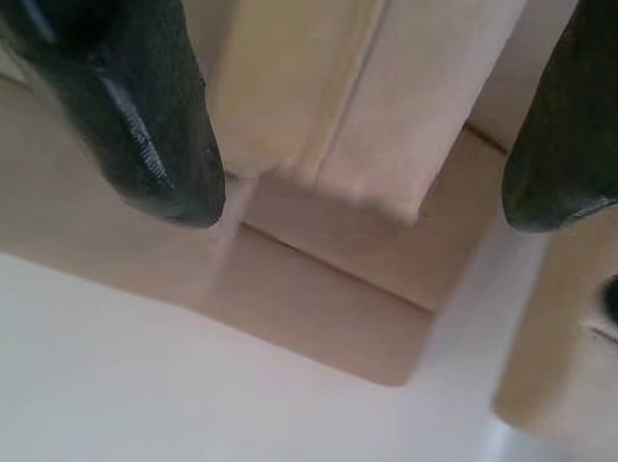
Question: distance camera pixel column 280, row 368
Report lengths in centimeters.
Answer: 91.2

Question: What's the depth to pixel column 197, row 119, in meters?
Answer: 0.073

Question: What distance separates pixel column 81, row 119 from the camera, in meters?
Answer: 0.062

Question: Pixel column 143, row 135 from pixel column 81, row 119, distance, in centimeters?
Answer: 0.8

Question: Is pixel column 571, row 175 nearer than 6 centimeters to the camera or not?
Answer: no

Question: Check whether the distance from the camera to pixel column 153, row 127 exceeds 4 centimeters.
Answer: yes

